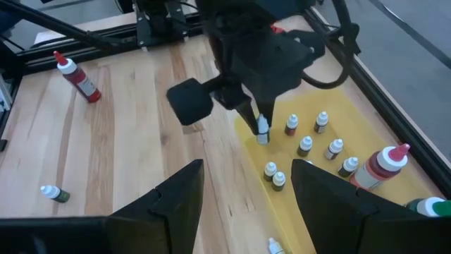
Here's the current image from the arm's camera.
Would moving the gripper left in the camera's view bring it closer to the red-capped food coloring bottle located at <74, 74>? Format: JSON Answer: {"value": "yes"}
Shove the white cap located at <292, 123> toward the red-capped food coloring bottle located at <74, 74>: does it go left or right in this picture? Format: JSON Answer: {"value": "left"}
If you stuck a marker halfway between the small dark bottle located at <52, 191> and the white cap located at <292, 123>, which side of the marker would the white cap located at <292, 123> be on, right or left? Format: JSON Answer: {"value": "right"}
